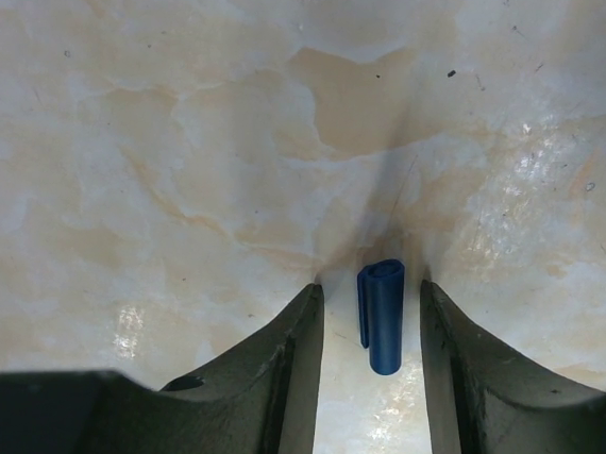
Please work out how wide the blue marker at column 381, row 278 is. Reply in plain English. For the blue marker at column 381, row 278, the width is 1.4 cm.
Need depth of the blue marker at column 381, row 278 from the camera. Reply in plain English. The blue marker at column 381, row 278 has a depth from the camera of 13.9 cm.
